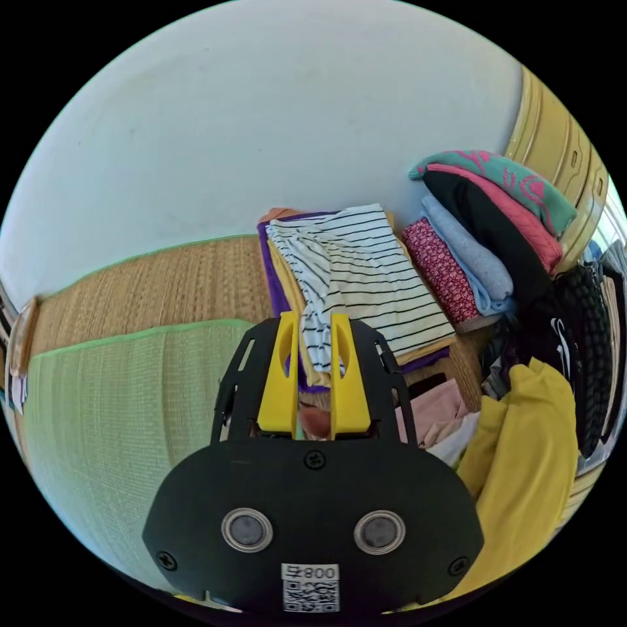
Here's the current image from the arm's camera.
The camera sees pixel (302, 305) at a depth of 35.1 centimetres.
